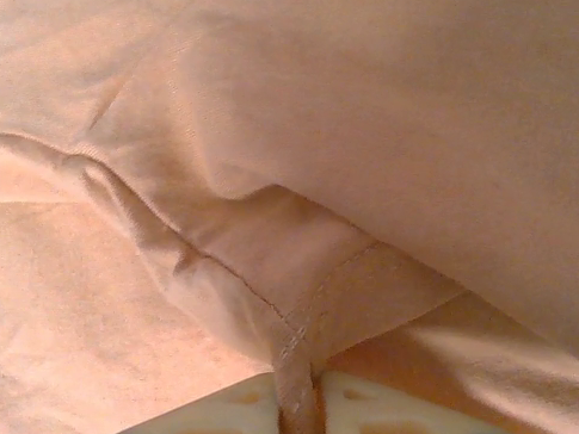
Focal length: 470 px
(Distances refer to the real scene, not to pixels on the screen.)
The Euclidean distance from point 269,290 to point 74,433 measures 0.09 m.
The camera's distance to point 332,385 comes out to 0.08 m.
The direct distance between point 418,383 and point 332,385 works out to 0.03 m.
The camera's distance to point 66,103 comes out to 0.13 m.
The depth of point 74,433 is 0.14 m.
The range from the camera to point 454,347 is 0.10 m.
